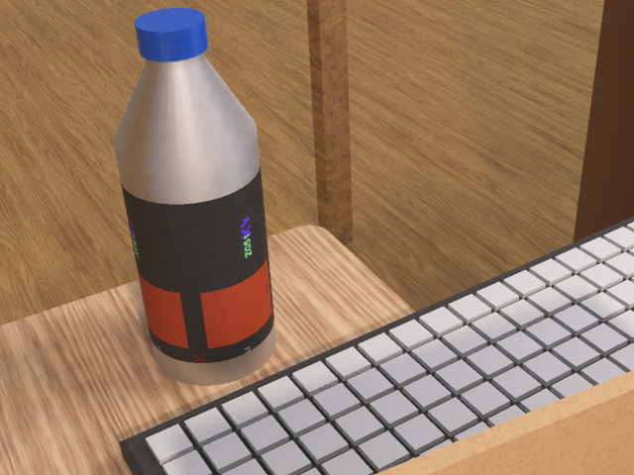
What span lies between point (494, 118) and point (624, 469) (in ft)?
7.403

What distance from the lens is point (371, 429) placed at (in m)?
0.401

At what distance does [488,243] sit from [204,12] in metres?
1.781

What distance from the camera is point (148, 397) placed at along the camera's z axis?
45.0 centimetres

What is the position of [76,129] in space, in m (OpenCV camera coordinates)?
(-0.675, -0.305, 2.538)

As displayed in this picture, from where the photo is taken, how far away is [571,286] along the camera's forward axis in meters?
0.483

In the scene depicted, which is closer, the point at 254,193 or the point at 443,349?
the point at 254,193

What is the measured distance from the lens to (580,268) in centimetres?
49.6

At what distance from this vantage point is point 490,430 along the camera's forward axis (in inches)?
10.11

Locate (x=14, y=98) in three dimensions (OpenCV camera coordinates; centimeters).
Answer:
(-91.8, -42.2, 273.9)

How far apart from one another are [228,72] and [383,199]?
0.922 m

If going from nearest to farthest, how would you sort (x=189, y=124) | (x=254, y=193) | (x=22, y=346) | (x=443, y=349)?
1. (x=189, y=124)
2. (x=254, y=193)
3. (x=443, y=349)
4. (x=22, y=346)

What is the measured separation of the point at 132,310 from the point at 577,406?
30.6 cm

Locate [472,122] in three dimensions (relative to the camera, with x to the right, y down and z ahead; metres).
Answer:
(0.422, -0.314, 2.461)

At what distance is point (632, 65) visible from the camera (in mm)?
1083

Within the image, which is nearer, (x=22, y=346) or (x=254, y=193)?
(x=254, y=193)

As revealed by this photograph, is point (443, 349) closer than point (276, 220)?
Yes

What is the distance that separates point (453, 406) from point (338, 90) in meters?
1.421

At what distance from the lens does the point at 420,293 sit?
182.3cm

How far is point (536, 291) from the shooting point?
1.588ft

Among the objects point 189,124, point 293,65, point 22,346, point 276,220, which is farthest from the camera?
point 293,65

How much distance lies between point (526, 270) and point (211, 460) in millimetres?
208

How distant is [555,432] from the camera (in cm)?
26.1
